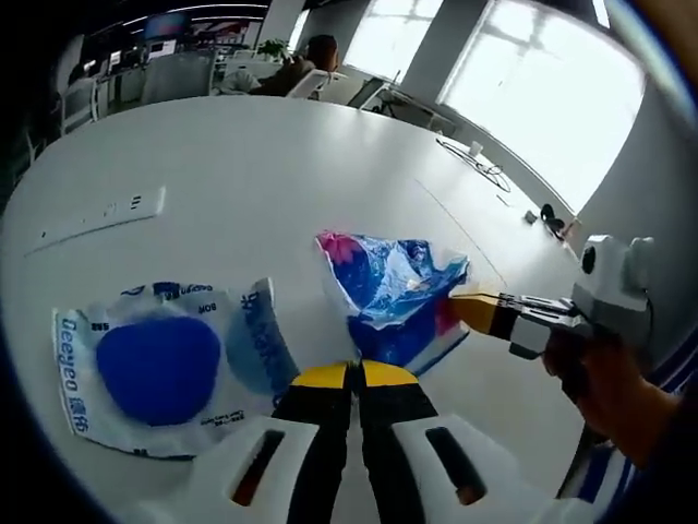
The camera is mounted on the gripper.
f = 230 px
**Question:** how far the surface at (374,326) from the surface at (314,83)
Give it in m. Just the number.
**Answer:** 1.66

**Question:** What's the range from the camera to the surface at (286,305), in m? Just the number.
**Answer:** 0.19

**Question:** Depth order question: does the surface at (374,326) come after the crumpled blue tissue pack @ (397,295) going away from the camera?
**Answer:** no

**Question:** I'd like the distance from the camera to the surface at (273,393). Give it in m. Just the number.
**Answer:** 0.12

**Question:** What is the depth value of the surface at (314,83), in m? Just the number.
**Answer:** 1.20

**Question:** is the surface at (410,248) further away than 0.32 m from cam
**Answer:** no

